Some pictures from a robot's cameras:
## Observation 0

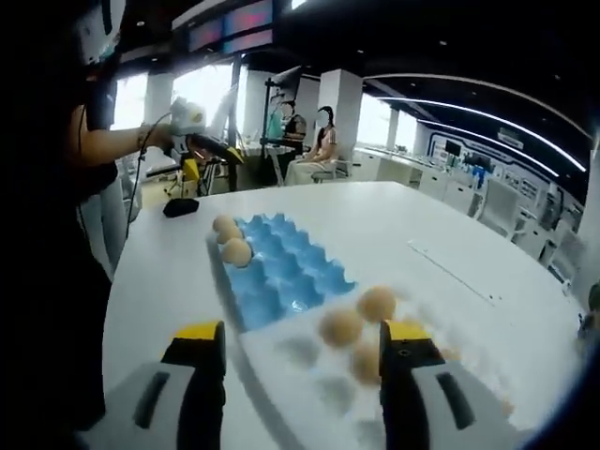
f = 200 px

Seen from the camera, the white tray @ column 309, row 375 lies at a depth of thirteen centimetres.
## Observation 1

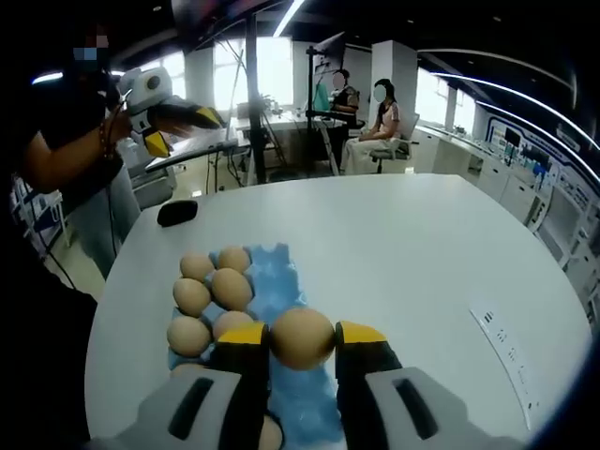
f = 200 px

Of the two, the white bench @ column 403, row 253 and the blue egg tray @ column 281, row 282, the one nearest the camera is the blue egg tray.
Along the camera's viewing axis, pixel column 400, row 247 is thirty centimetres out.
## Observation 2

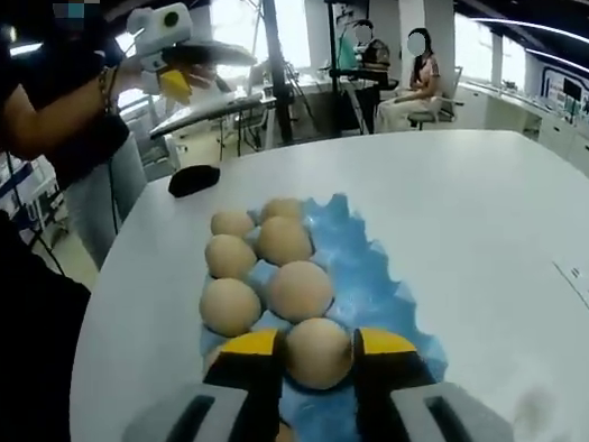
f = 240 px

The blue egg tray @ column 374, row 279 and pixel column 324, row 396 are nine centimetres apart.
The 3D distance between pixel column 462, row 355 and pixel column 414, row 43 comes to two hundred thirty-one centimetres.
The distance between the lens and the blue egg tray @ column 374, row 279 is seventeen centimetres.
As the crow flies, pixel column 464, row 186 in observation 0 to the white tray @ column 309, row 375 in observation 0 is two hundred sixty-four centimetres.
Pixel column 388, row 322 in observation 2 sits fourteen centimetres from the camera.
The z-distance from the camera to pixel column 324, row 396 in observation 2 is ten centimetres.
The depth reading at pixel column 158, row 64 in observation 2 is twenty-one centimetres.
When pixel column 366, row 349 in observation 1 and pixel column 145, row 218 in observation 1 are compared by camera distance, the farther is pixel column 145, row 218 in observation 1.
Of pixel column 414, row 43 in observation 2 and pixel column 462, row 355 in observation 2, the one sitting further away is pixel column 414, row 43 in observation 2.
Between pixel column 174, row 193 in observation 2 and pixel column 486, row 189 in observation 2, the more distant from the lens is pixel column 174, row 193 in observation 2.
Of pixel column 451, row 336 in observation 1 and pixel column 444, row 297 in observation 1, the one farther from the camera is pixel column 444, row 297 in observation 1.
